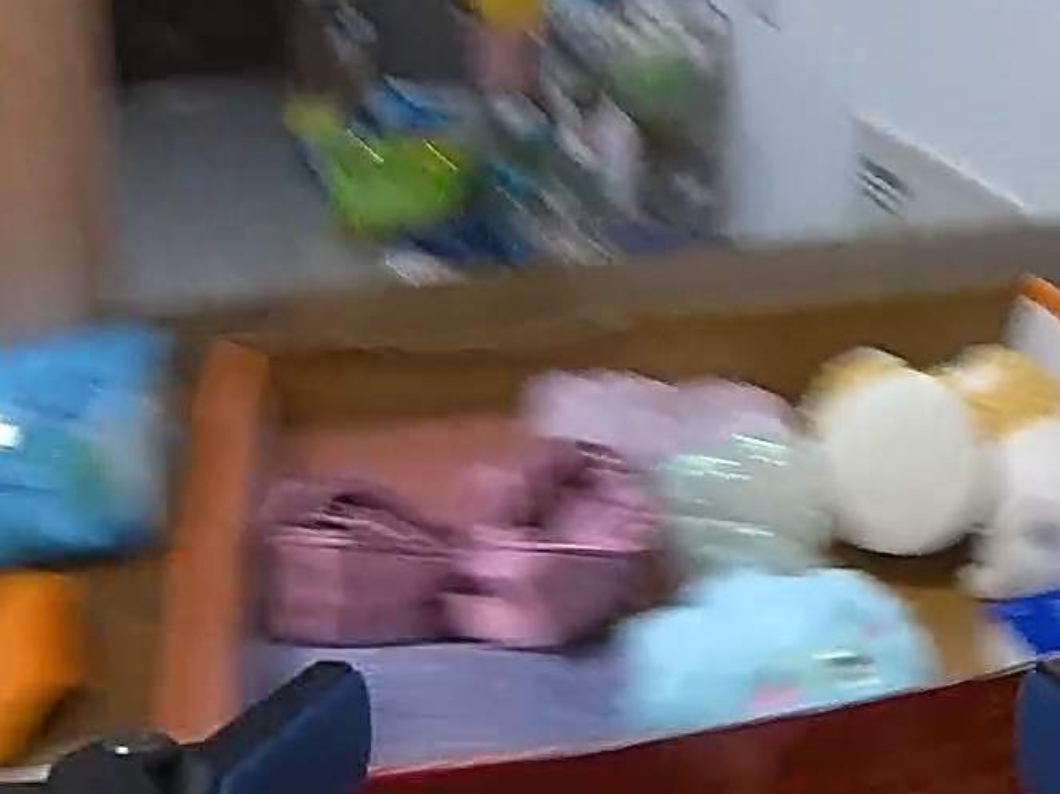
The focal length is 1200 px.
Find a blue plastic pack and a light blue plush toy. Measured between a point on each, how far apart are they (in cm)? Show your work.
Blue plastic pack: at (24, 454), depth ≈ 38.9 cm
Light blue plush toy: at (752, 643), depth ≈ 32.3 cm
Difference across the image ≈ 26.6 cm
Depth difference = 38.9 − 32.3 = 6.6 cm
Distance = √(difference across the image² + depth difference²) = √(26.6² + 6.6²) = 27.4 cm
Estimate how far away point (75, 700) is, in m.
0.34
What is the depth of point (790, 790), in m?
0.27
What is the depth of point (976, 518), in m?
0.40
